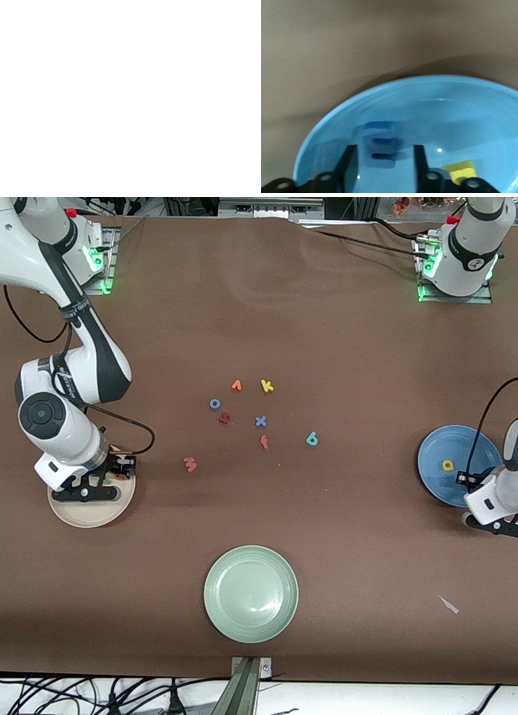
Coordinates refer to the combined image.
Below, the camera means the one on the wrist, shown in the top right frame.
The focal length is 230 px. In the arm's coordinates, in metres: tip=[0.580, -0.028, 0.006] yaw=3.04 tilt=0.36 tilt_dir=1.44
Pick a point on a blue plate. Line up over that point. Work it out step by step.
Blue plate: at (515, 104)
Where the gripper would land: (385, 155)
Gap right in the picture ≈ 0.085 m
Gap up in the picture ≈ 0.045 m
Picture right, in the arm's axes = (cos(yaw), sin(yaw)) = (cos(3.04), sin(3.04)) = (-0.995, 0.101)
Picture up, in the arm's axes = (-sin(yaw), cos(yaw)) = (-0.101, -0.995)
Move = gap right × picture right + gap up × picture up = 0.085 × (-0.995, 0.101) + 0.045 × (-0.101, -0.995) = (-0.089, -0.036) m
Goal = tip + move = (0.580, -0.028) + (-0.089, -0.036) = (0.491, -0.064) m
Length of the move = √((-0.089)² + (-0.036)²) = 0.096 m
Lined up already (within 0.02 m)? 0.096 ≥ 0.02, so no
